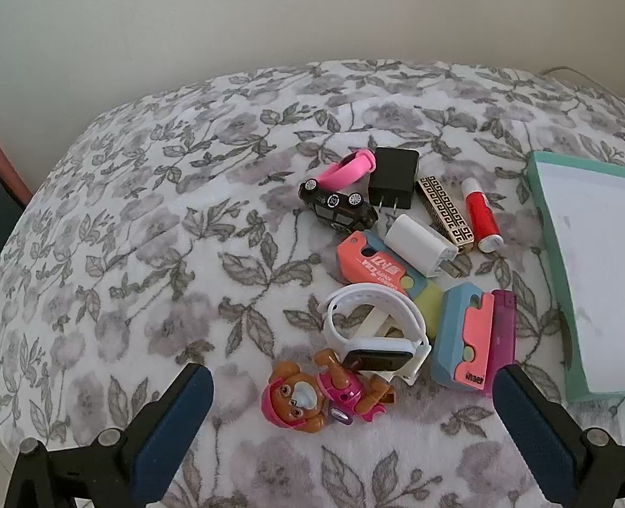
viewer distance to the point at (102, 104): 67.3 centimetres
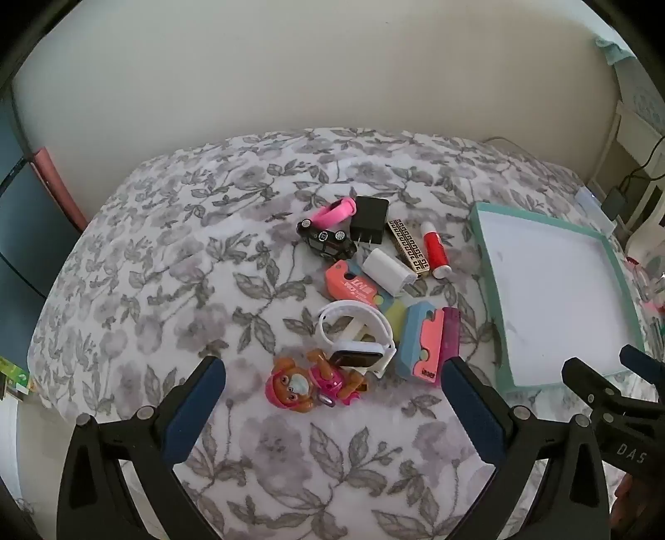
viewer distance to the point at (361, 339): 21.4 centimetres
